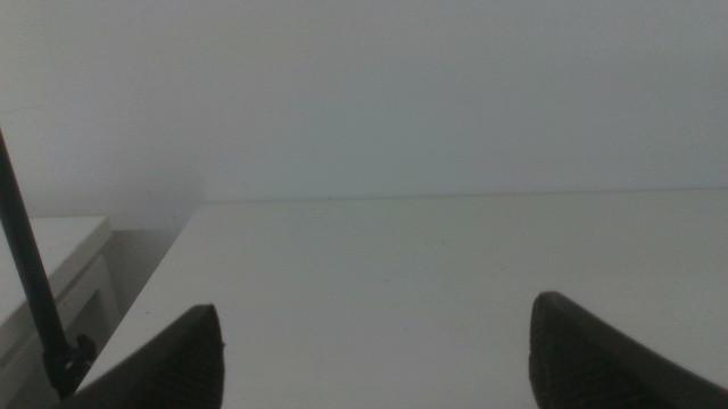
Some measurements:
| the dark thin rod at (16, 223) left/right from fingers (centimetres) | 28.6 to the left |
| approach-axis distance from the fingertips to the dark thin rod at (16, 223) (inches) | 11.3 |
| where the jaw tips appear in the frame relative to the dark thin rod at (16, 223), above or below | below |
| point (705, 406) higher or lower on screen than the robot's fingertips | lower |
